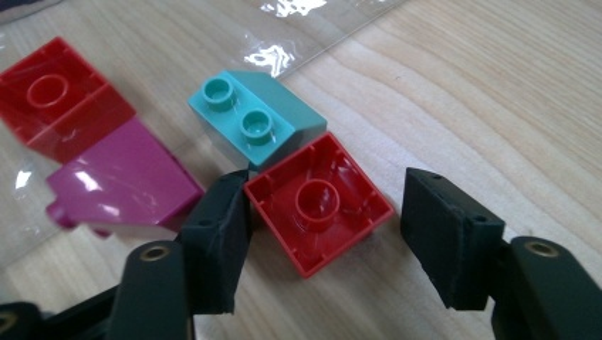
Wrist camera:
The red block near x=320, y=204 is roughly 29 millimeters across.
